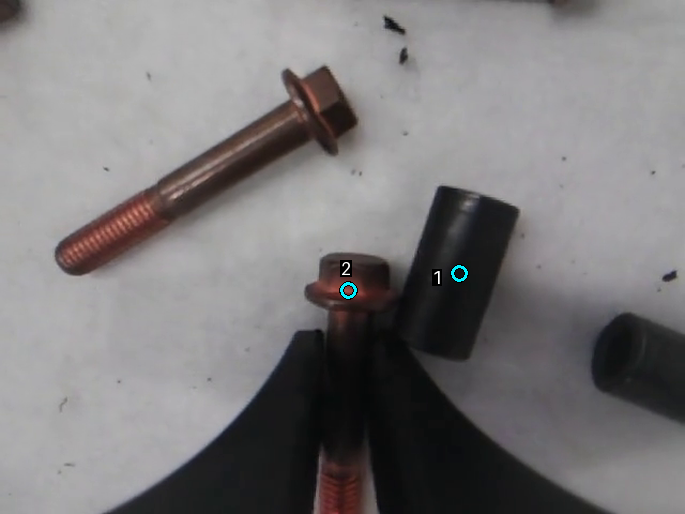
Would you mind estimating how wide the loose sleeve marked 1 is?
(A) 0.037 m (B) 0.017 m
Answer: B
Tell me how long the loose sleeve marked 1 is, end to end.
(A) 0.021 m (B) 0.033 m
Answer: B
